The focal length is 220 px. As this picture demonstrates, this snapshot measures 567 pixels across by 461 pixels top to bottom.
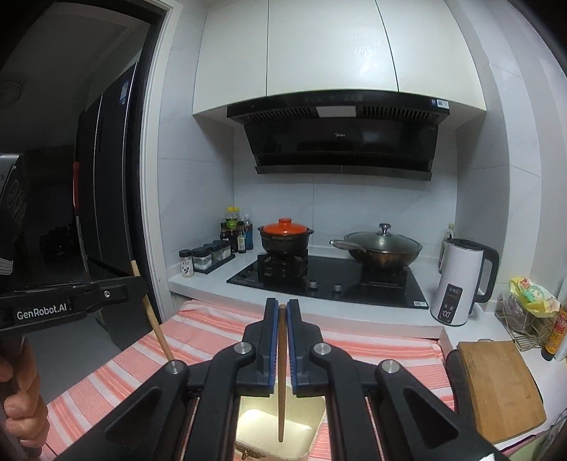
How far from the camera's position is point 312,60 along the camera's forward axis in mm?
668

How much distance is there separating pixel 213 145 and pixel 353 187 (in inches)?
30.15

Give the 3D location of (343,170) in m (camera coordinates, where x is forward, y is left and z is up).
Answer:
(1.045, -0.297, 0.299)

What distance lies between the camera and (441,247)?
37.78 inches

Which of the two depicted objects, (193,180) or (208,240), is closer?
(193,180)

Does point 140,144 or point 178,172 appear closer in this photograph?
point 140,144

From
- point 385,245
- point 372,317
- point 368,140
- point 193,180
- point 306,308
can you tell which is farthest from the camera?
point 193,180

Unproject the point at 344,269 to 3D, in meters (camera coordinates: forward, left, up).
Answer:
(0.967, -0.280, -0.174)

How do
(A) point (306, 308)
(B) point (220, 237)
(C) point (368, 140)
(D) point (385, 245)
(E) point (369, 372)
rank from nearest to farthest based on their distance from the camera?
(E) point (369, 372) → (A) point (306, 308) → (D) point (385, 245) → (C) point (368, 140) → (B) point (220, 237)

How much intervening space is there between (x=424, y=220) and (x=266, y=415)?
109.5 cm

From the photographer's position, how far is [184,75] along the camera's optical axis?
2.537ft

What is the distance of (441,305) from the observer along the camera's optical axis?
508 mm

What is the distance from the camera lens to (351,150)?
0.92m

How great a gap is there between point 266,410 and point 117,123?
123.1cm

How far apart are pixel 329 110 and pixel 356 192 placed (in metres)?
0.46

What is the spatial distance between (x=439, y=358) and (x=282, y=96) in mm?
1025

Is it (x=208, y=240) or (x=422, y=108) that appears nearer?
(x=422, y=108)

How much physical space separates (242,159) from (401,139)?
887mm

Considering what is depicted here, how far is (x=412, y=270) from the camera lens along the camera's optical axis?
0.92m

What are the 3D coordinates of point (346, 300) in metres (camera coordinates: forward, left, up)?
(0.690, -0.212, -0.231)

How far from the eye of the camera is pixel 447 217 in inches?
36.25

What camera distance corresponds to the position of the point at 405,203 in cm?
100.4

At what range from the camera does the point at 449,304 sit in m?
0.48
